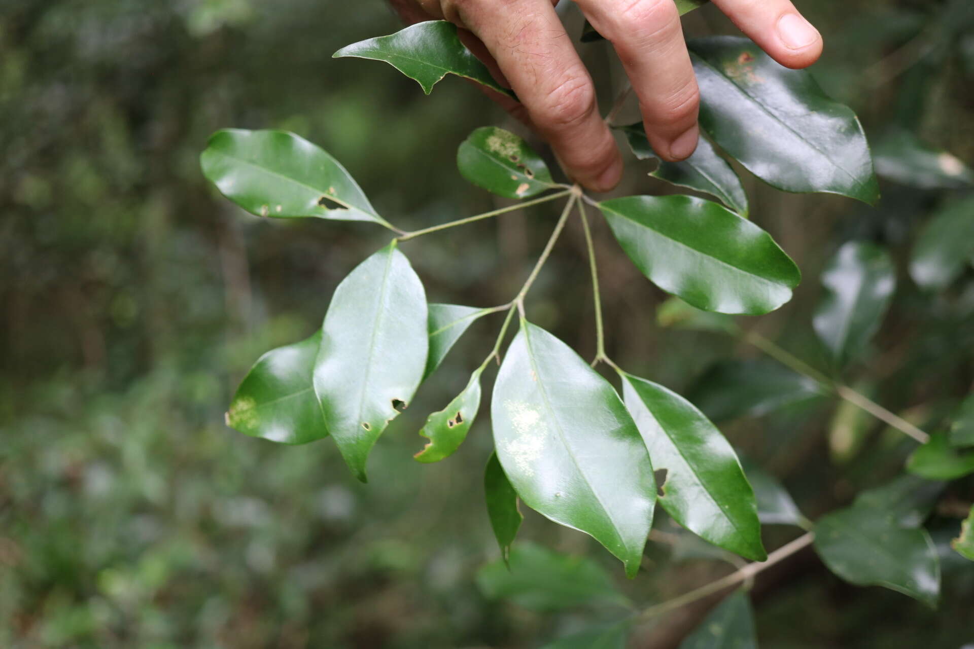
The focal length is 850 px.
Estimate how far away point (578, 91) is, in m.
0.315
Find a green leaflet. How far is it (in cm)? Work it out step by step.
Position in the image: (572, 445)
Edge pixels: (513, 340), (640, 563)
Size in the image = sqrt((640 - 513)**2 + (563 - 340)**2) = 257 px
Actual size ~ 8.7 cm
Distance = focal length * actual size / size in the image = 850 * 8.7 / 257 = 28.8 cm
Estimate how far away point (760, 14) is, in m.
0.302
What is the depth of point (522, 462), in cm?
28.9
